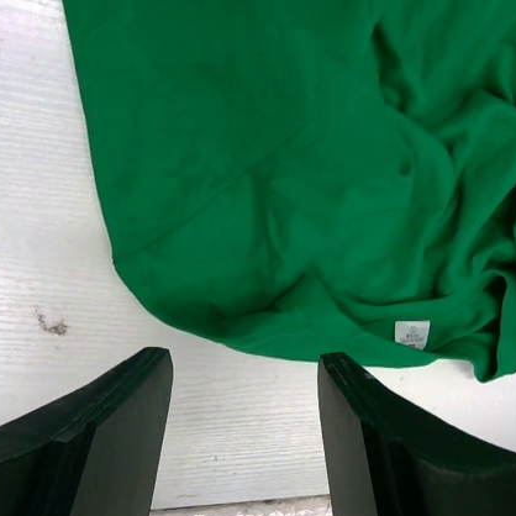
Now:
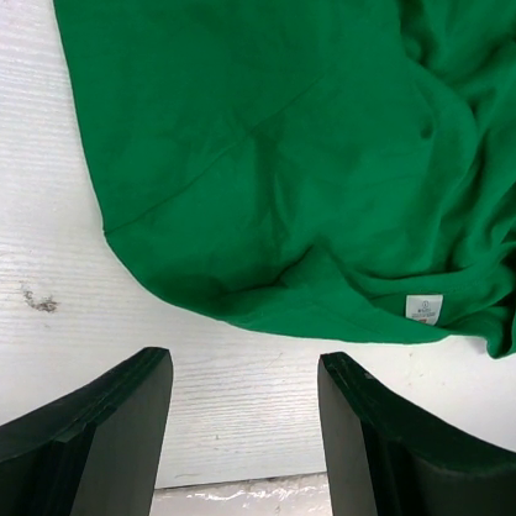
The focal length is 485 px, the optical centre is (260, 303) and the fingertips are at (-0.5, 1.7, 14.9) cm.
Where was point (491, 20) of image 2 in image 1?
[462, 72]
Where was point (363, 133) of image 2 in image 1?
[348, 172]
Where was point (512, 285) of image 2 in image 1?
[495, 311]
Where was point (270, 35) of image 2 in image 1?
[264, 86]
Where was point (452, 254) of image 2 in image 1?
[436, 282]
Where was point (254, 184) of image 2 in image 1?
[251, 217]
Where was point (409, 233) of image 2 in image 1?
[395, 262]
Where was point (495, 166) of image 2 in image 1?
[472, 200]
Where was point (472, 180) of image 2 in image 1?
[451, 214]
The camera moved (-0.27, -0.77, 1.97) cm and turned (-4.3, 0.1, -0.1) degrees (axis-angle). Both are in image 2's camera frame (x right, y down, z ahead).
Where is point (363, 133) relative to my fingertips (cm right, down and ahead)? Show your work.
Same point in image 1: (348, 172)
Lens distortion: small
Without the rotation = (348, 172) rotated by (4.3, -0.1, 0.1) degrees = (349, 132)
Shift in x = 349 - 363 = -14 px
Pixels from centre = 349 - 260 = 89 px
Depth = (focal length · move right - pixels from centre · move ahead) / shift = (485 · (-0.27) - 89 · 1.97) / (-14) = (-130.95 - 175.33) / (-14) = -306.28 / (-14) = 21.9 cm
Right of the camera = (x - centre x) · depth / focal length = (363 - 260) · 21.9 / 485 = 4.7 cm
Down from the camera = (y - centre y) · depth / focal length = (133 - 303) · 21.9 / 485 = -7.7 cm
Offset = (right, down, depth) - fingertips = (4.7, -7.7, 21.9) - (-0.5, 1.7, 14.9) = (5.2, -9.4, 7.0) cm
Would the fingertips close on that exact spot? no
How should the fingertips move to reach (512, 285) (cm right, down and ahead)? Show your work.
Same point in image 1: (495, 311)
Lens distortion: small
Without the rotation = (495, 311) rotated by (4.3, -0.1, 0.1) degrees = (494, 275)
Shift in x = 494 - 512 = -18 px
Pixels from centre = 494 - 260 = 234 px
Depth = (focal length · move right - pixels from centre · move ahead) / shift = (485 · (-0.27) - 234 · 1.97) / (-18) = (-130.95 - 460.98) / (-18) = -591.93 / (-18) = 32.9 cm
Right of the camera ≈ 17.3 cm
Down from the camera ≈ -1.2 cm
Offset = (right, down, depth) - fingertips = (17.3, -1.2, 32.9) - (-0.5, 1.7, 14.9) = (17.8, -2.9, 18.0) cm
Would the fingertips close on that exact spot? no
